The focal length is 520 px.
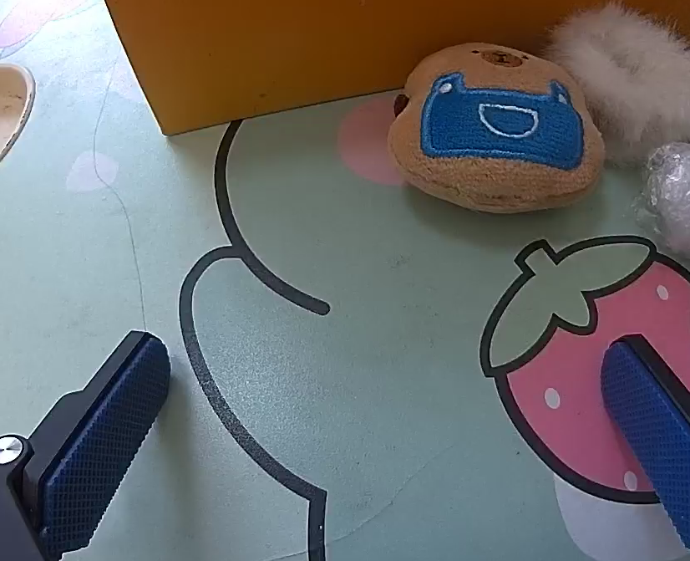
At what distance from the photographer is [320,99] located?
0.15m

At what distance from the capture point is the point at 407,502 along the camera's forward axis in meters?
0.10

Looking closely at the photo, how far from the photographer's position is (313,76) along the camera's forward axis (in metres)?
0.14

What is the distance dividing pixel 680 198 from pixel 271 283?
104 mm

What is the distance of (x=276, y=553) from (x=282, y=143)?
0.365 feet

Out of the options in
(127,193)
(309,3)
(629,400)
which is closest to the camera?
(629,400)

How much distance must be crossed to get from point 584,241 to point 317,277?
0.07 metres

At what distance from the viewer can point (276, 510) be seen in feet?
0.34

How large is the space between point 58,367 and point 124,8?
0.306 ft

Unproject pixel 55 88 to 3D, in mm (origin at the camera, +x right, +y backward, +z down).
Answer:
(-116, -169, -70)

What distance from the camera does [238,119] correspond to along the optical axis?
0.503ft

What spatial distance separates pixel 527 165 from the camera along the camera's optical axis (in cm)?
10.9

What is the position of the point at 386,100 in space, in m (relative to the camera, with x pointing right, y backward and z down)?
(0.013, -0.154, -0.056)

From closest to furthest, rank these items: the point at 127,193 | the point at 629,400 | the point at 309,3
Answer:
the point at 629,400 < the point at 309,3 < the point at 127,193

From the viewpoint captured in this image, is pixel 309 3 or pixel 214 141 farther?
pixel 214 141

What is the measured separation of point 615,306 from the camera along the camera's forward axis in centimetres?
11.9

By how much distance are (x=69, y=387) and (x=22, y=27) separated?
0.19 meters

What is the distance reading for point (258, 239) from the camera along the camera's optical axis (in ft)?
0.44

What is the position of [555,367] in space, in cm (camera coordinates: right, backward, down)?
(4.9, -11.4, 2.2)

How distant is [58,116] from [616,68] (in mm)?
189

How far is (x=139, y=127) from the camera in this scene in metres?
0.16

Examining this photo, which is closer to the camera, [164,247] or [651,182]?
[651,182]
